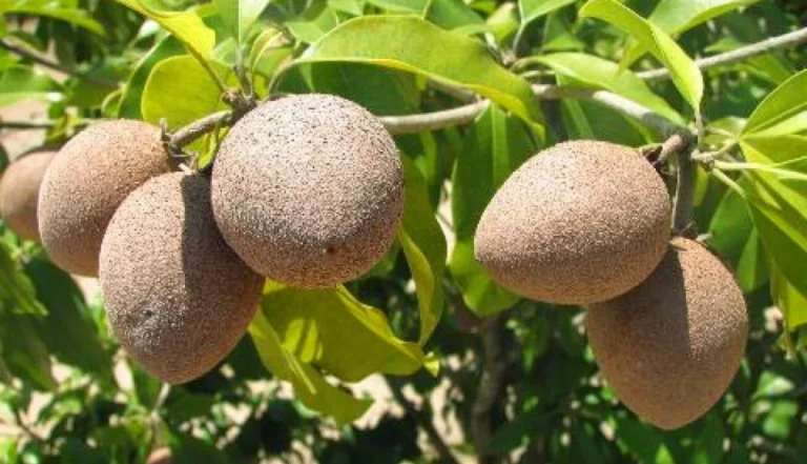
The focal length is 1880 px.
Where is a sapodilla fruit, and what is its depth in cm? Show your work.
Position in the image: (176, 280)
Edge pixels: (157, 177), (192, 379)
Size in pixels = √((192 − 157)² + (379 − 177)²) = 205 px
Real size ≈ 7.1 cm
Distance from the camera = focal length × real size / size in pixels = 1880 × 7.1 / 205 = 65.1 cm
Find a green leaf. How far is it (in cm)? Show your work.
Position in the image: (426, 58)
Edge pixels: (331, 31), (531, 89)
Size in pixels = √((531 − 331)² + (89 − 31)²) = 208 px
Real size ≈ 7.8 cm
Distance from the camera = focal length × real size / size in pixels = 1880 × 7.8 / 208 = 70.5 cm
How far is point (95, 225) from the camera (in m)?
0.691
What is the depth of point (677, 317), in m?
0.706
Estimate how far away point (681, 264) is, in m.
0.711
